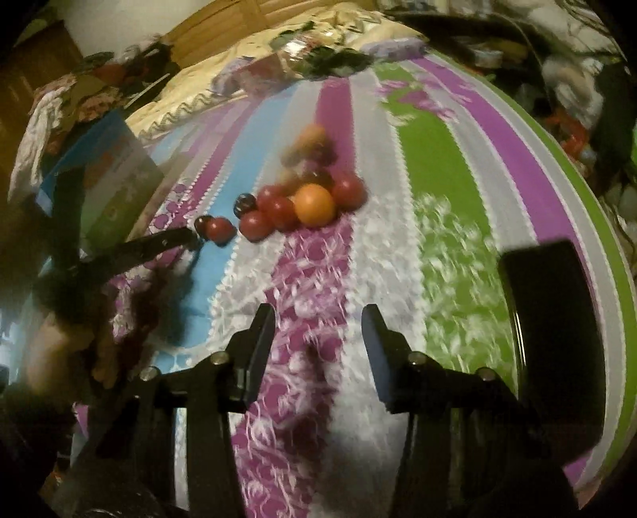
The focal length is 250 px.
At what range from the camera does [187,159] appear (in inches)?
15.46

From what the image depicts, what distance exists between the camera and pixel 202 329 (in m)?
0.189

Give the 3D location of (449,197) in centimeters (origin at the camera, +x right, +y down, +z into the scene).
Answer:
(10.9, -4.6, 17.2)

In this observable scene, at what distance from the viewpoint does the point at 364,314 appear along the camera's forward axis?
0.111 m

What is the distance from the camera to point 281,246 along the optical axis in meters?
0.209

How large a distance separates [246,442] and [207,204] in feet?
0.887

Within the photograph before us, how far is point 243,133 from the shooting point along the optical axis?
389 millimetres

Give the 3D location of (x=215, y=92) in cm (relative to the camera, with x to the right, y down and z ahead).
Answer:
(-28.8, -47.2, 56.0)

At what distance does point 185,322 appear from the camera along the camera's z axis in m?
0.200

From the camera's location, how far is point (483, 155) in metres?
0.179

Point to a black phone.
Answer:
(552, 319)

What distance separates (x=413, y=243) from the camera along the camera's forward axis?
16.4 cm

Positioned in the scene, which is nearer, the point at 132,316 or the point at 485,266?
the point at 485,266

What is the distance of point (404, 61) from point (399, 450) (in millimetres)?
645

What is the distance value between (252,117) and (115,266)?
1.338 feet

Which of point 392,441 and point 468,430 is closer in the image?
point 468,430

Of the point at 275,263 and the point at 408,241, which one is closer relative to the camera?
the point at 408,241
